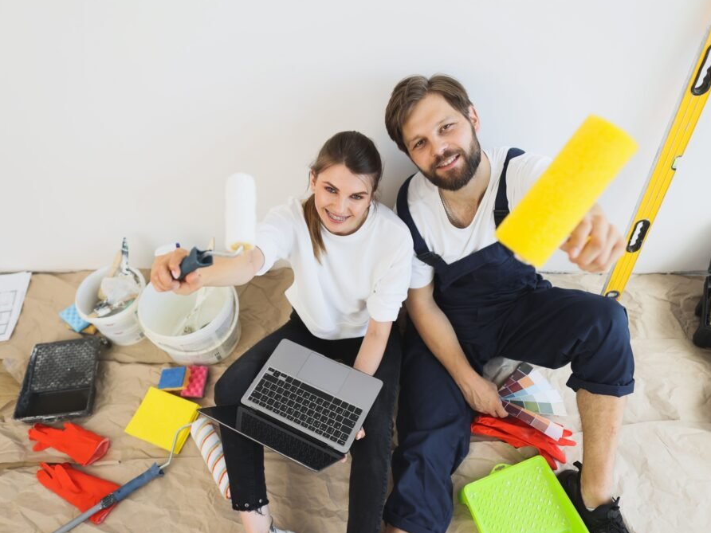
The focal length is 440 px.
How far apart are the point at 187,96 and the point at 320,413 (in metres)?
1.01

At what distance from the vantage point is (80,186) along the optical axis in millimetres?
1594

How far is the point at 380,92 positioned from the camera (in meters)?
1.31

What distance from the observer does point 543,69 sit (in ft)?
4.16

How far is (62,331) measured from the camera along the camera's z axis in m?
1.82

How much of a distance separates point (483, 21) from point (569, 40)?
0.25m

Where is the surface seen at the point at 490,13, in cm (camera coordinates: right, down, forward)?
(36, -67, 115)

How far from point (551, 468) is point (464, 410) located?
0.33 m

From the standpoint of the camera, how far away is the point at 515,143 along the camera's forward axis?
1471 millimetres

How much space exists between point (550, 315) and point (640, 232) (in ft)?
2.01

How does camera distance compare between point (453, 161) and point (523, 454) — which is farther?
point (523, 454)

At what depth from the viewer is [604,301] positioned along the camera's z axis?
4.20ft

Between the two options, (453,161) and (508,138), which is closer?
(453,161)

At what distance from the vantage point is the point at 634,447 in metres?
1.42

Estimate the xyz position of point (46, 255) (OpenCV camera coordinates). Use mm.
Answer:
(-1283, -46, 1879)

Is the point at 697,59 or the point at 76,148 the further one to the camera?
the point at 76,148

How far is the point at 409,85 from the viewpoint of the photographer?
1.18 metres

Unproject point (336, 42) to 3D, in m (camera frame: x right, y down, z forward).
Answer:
(-0.05, -0.60, 1.19)

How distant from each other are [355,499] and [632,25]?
149 cm

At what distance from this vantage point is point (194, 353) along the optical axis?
1.62 metres

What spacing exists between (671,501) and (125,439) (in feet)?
5.81
